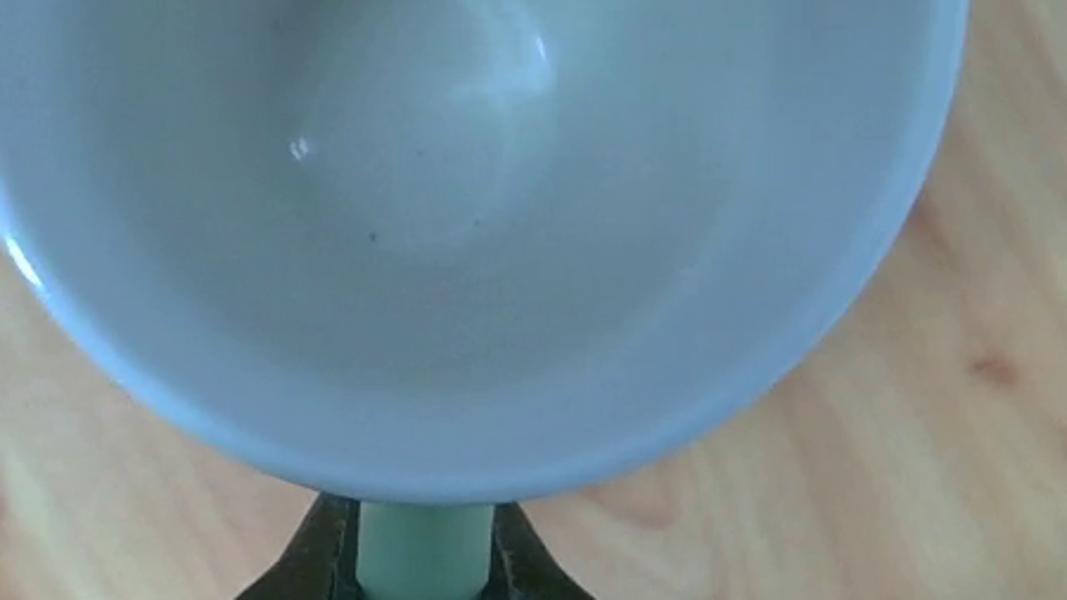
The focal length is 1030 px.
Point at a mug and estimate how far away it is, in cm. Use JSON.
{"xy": [444, 86], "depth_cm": 14.4}
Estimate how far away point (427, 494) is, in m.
0.084
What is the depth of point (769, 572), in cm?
19.1
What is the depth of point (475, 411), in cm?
9.3
